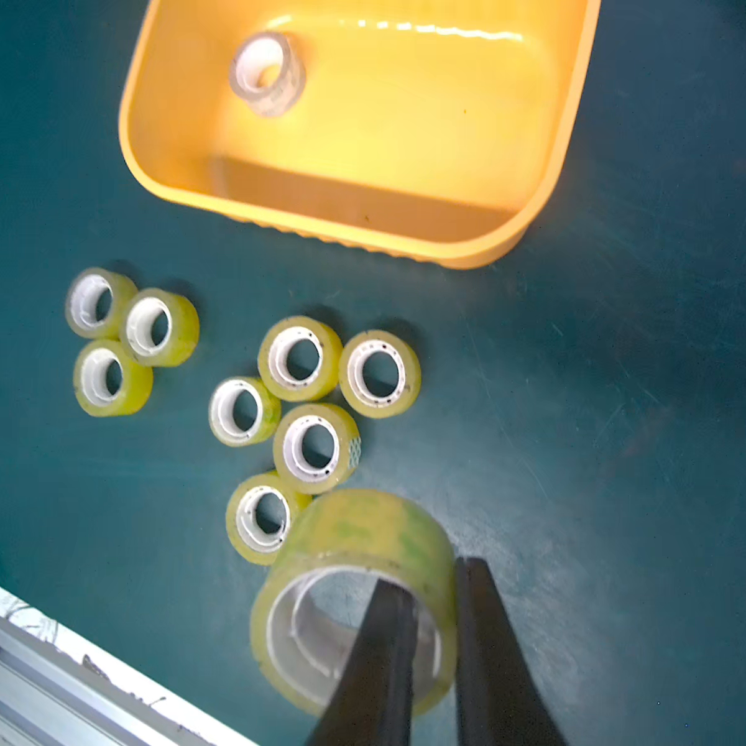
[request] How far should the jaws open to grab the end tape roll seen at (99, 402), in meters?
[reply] around 0.05m
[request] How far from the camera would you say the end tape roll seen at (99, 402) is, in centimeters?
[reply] around 28cm
